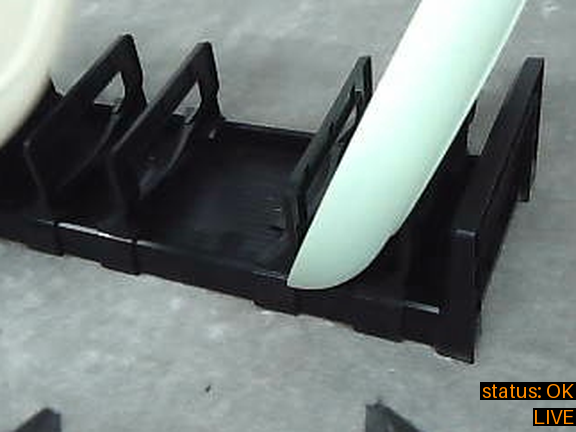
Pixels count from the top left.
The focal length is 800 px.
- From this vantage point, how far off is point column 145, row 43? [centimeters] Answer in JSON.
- {"estimate_cm": 59.4}
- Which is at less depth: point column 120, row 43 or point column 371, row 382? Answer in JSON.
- {"estimate": "point column 371, row 382"}
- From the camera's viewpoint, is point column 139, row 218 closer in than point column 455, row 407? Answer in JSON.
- {"estimate": false}
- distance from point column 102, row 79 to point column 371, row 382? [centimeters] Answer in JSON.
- {"estimate_cm": 22.4}
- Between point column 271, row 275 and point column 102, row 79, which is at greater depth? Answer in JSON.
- {"estimate": "point column 102, row 79"}
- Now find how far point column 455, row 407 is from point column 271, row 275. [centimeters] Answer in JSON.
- {"estimate_cm": 10.0}
